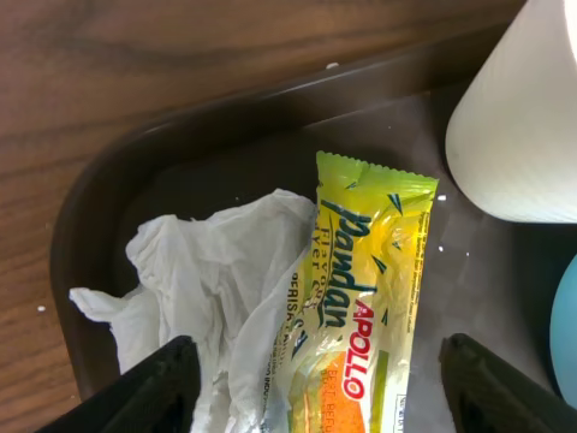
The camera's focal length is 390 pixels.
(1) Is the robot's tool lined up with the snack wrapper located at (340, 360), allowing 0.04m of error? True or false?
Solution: true
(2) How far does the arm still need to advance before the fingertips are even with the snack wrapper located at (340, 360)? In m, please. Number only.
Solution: 0.017
